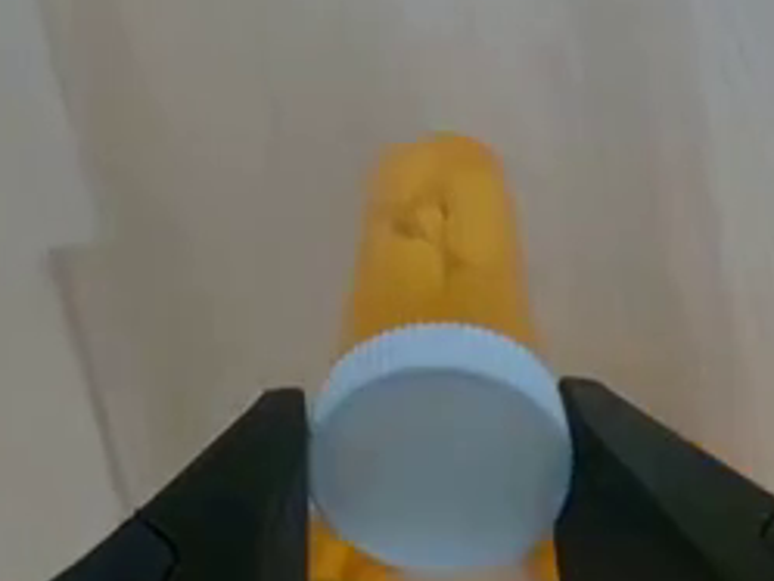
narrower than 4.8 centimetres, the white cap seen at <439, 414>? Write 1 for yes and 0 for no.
1
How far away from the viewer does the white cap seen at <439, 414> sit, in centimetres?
9.3 centimetres, roughly.
